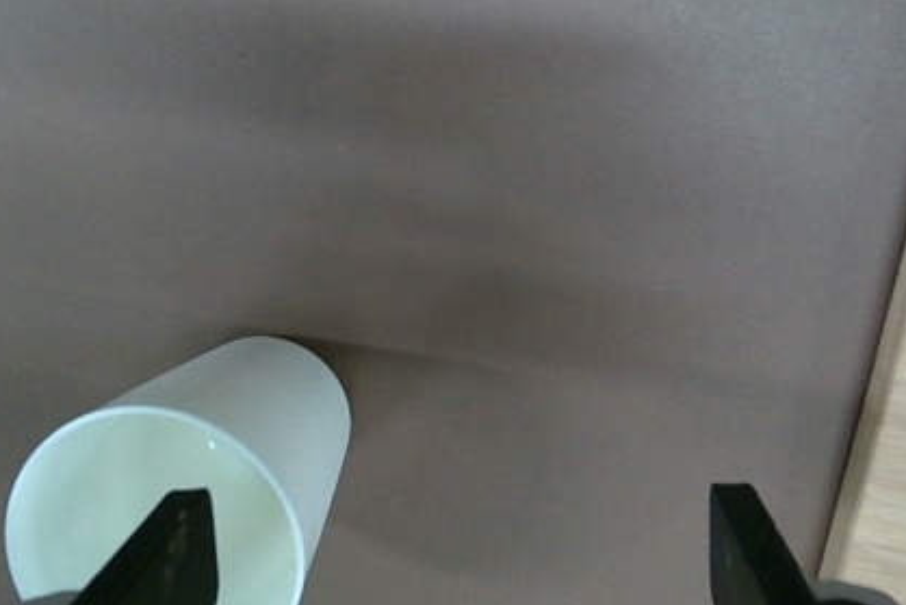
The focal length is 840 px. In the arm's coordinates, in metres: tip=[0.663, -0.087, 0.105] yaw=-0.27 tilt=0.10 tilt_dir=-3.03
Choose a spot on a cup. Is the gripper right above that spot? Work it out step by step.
Cup: at (248, 426)
Where the gripper would land: (509, 327)
Error right in the image ≈ -0.059 m
Error up in the image ≈ -0.004 m
Image right, in the arm's axes = (cos(yaw), sin(yaw)) = (cos(-0.27), sin(-0.27)) = (0.964, -0.267)
Image up, in the arm's axes = (-sin(yaw), cos(yaw)) = (0.267, 0.964)
Move = error right × image right + error up × image up = -0.059 × (0.964, -0.267) + (-0.004) × (0.267, 0.964) = (-0.058, 0.012) m
Goal = tip + move = (0.663, -0.087) + (-0.058, 0.012) = (0.605, -0.075) m
Distance to move = √((-0.058)² + 0.012²) = 0.059 m
Lined up (within 0.02 m)? 0.059 ≥ 0.02, so no
